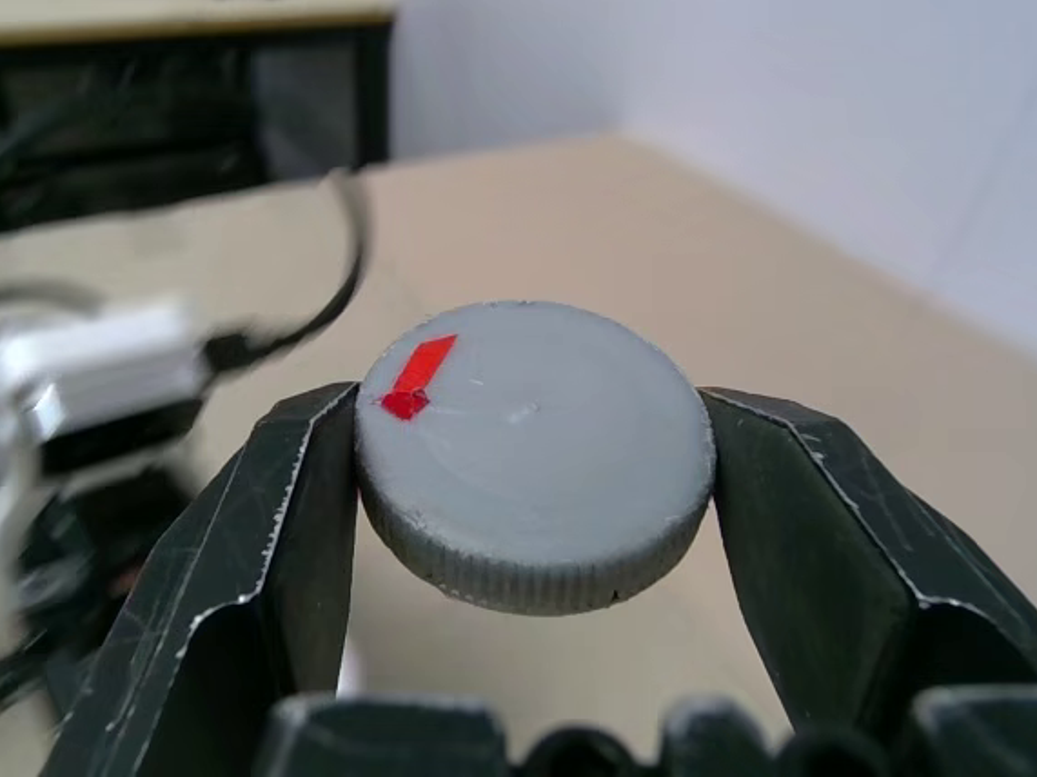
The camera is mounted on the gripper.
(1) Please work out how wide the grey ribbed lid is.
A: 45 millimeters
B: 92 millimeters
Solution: A
